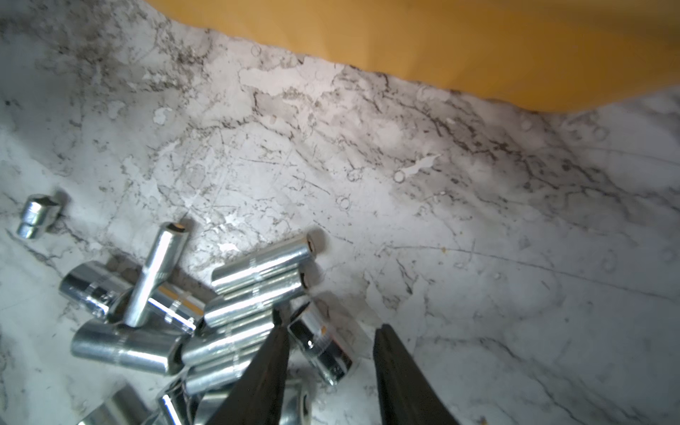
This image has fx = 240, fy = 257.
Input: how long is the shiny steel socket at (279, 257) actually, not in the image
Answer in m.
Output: 0.049 meters
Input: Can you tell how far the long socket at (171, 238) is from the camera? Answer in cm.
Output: 10.9 centimeters
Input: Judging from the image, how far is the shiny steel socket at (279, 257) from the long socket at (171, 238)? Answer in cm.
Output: 5.1 centimeters
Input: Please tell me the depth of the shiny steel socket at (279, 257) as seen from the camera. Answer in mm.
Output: 104 millimeters
